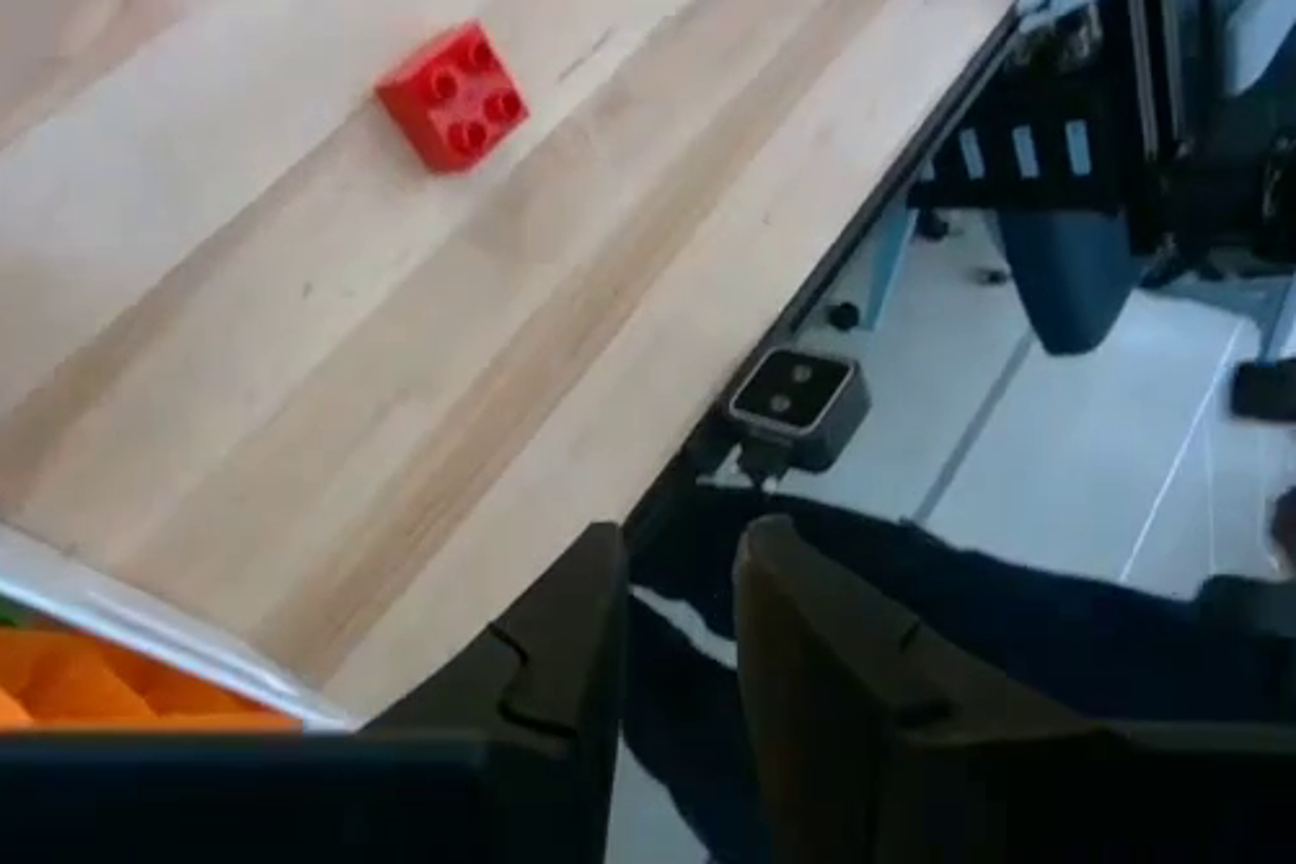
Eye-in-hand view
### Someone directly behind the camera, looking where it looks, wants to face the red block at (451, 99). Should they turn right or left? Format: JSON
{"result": "left"}

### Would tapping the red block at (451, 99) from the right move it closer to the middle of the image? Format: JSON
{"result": "no"}

